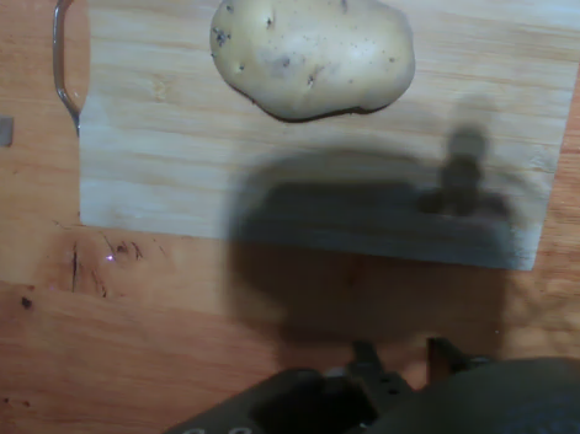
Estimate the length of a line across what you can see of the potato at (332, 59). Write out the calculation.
Real span ≈ 11.8 cm
Edge pixels: (214, 59), (414, 59)
Apparent span = 414 - 214 = 200 px
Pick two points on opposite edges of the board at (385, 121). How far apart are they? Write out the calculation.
Real span ≈ 32.7 cm
Edge pixels: (87, 99), (563, 135)
Apparent span = sqrt((563 - 87)^2 + (135 - 99)^2) = 477 px
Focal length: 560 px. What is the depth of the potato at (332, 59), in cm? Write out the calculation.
Depth = focal length * real span / apparent span = 560 * 11.8 / 200 = 33.0 cm
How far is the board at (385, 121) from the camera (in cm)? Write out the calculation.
Depth = focal length * real span / apparent span = 560 * 32.7 / 477 = 38.4 cm
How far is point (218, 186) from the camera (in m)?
0.397
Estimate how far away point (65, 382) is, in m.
0.449
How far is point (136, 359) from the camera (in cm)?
44.3
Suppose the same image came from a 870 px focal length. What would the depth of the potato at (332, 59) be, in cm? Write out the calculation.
Depth = focal length * real span / apparent span = 870 * 11.8 / 200 = 51.3 cm
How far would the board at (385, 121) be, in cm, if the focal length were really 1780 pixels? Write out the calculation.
Depth = focal length * real span / apparent span = 1780 * 32.7 / 477 = 122.0 cm
